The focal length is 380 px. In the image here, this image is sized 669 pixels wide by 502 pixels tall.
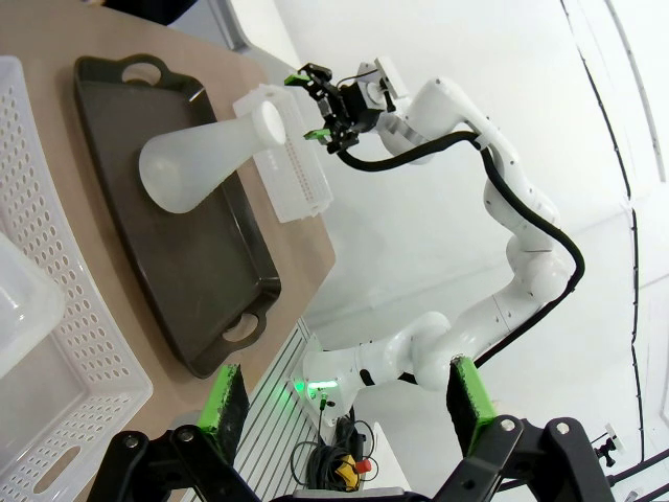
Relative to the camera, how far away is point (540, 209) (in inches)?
25.60

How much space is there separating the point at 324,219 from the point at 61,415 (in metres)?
1.486

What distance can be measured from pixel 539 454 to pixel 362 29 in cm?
158.7

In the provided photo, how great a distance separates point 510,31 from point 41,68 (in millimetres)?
1568

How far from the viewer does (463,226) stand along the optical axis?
1.587 m

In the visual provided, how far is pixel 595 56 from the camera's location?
117.5cm

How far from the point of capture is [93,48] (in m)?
0.367

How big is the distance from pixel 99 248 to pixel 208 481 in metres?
0.324

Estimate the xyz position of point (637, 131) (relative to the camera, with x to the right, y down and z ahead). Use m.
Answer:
(1.345, -0.555, 1.231)

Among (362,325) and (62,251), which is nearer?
(62,251)

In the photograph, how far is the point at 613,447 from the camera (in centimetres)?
53.6

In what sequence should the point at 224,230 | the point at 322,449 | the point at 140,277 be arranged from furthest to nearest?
the point at 322,449, the point at 224,230, the point at 140,277

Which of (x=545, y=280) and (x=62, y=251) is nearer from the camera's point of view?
(x=62, y=251)

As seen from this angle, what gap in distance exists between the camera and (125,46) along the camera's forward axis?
436 mm

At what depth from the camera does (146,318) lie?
36.3cm

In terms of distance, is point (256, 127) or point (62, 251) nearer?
point (62, 251)

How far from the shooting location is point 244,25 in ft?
2.773

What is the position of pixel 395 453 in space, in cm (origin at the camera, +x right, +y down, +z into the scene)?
(35.5, 113.8, 197.3)

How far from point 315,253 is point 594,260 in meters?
1.383

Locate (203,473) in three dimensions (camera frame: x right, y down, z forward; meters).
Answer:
(-0.034, 0.056, 0.083)

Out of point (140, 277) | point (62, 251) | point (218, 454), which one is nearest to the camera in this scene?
point (218, 454)

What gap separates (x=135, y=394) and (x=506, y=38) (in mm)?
1640

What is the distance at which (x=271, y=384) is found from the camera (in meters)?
0.810
